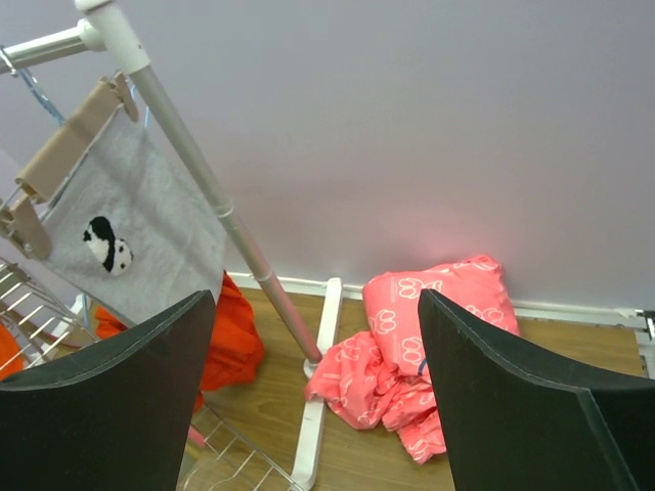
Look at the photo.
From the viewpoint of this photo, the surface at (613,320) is 25 in away.
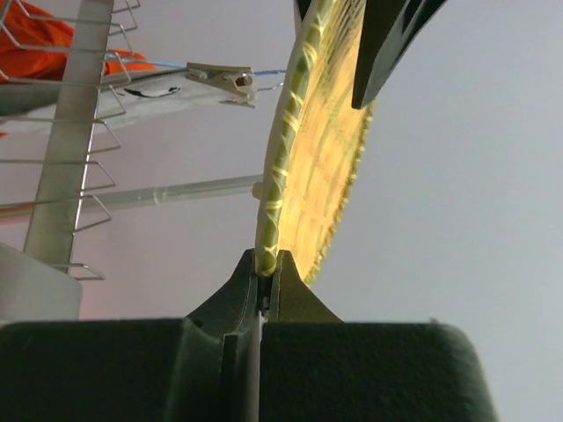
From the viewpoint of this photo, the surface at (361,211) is 25 in away.
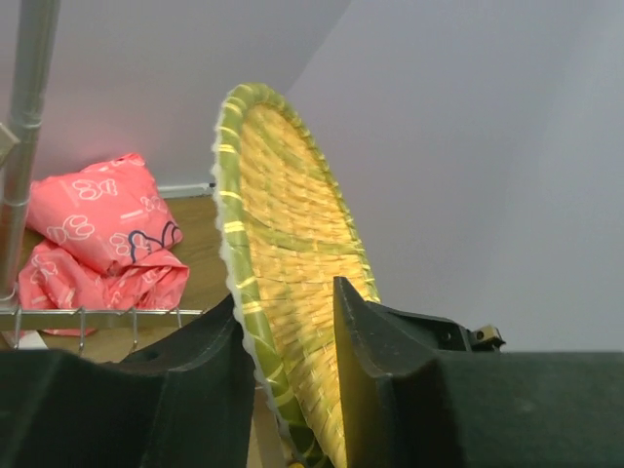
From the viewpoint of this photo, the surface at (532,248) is 23 in away.
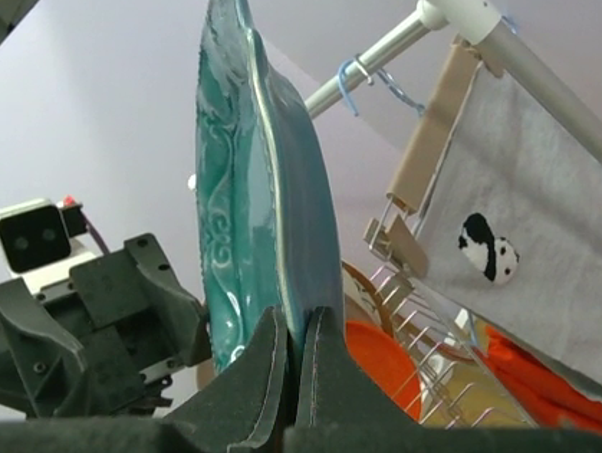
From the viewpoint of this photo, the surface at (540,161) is 21 in away.
